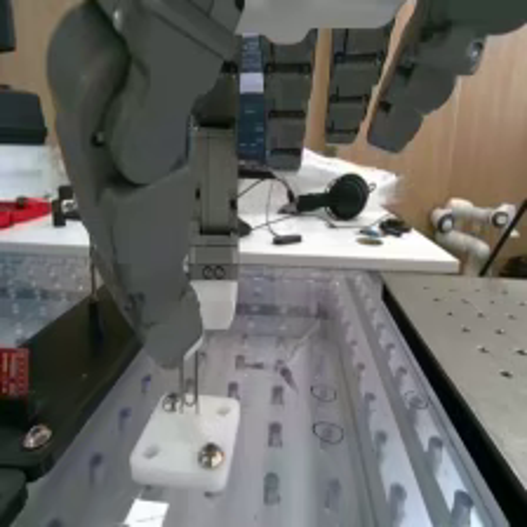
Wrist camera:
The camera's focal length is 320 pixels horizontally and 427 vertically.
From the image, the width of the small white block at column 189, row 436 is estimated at 3.9 cm.
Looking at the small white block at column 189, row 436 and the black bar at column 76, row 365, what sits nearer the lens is the small white block.
